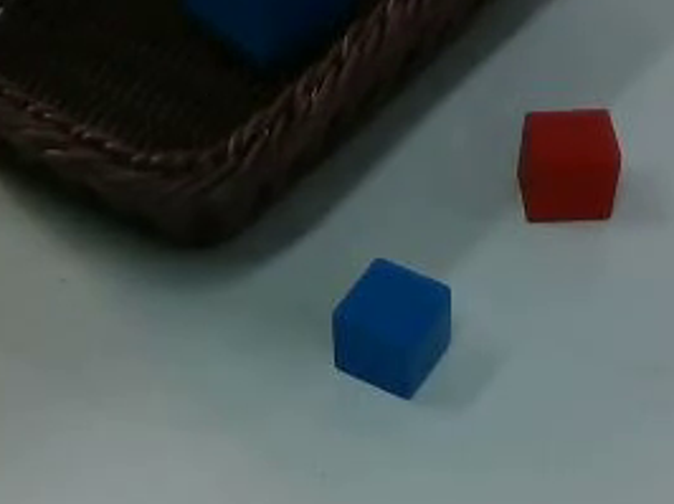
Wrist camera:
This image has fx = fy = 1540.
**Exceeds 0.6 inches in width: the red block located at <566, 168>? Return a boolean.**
True

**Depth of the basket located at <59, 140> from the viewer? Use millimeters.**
Around 500 millimeters

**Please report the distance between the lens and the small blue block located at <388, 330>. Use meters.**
Around 0.485 meters

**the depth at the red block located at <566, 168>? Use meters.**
Around 0.536 meters

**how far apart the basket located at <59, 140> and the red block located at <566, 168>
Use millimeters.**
Around 176 millimeters

